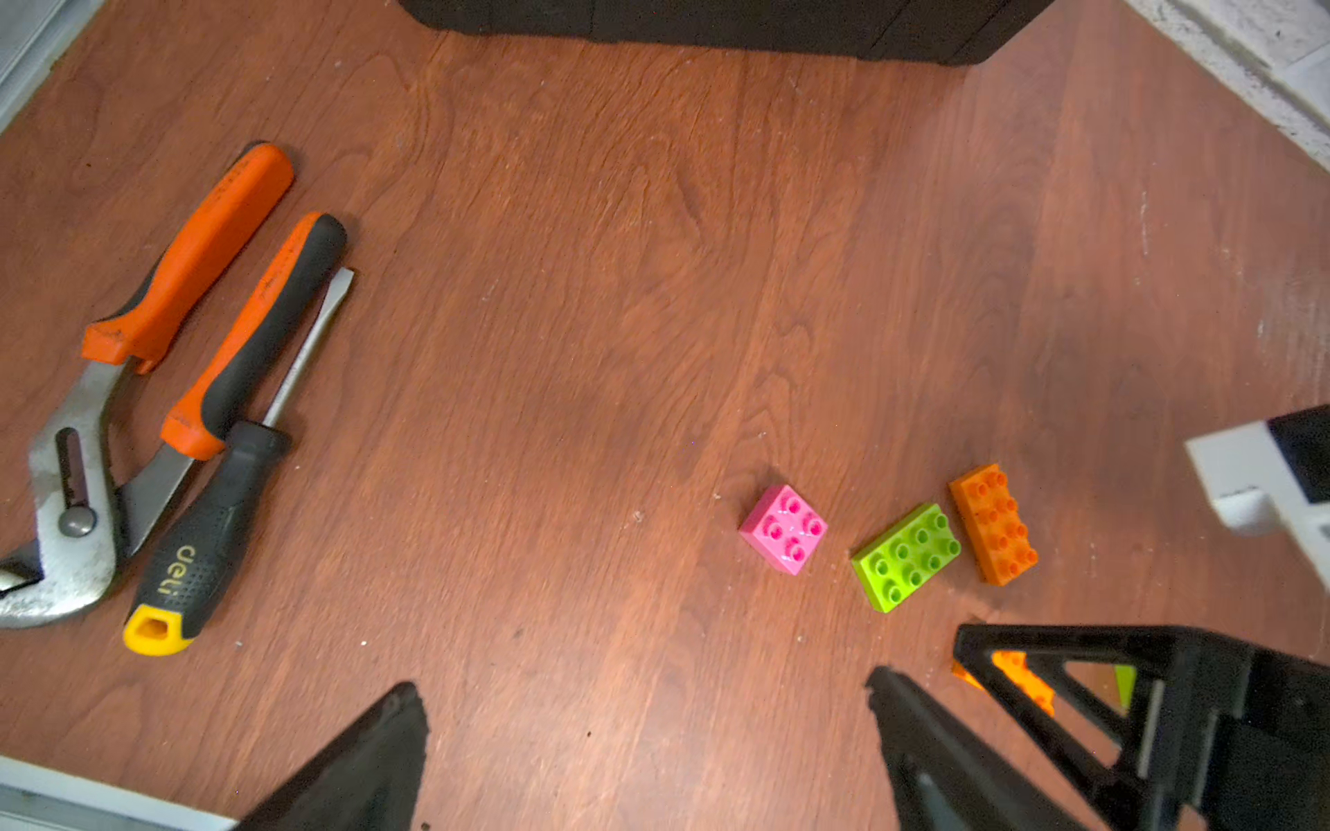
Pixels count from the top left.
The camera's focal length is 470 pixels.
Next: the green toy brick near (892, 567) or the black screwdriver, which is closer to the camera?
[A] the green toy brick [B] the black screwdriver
B
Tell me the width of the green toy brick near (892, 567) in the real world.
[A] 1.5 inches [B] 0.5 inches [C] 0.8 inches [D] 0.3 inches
A
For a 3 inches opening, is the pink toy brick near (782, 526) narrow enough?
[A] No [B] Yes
B
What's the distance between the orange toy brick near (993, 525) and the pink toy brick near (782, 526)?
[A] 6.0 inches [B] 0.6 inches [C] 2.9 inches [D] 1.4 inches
A
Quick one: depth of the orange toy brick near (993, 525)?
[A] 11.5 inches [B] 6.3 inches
A
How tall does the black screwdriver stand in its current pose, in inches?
1.0 inches
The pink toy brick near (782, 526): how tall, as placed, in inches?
0.8 inches
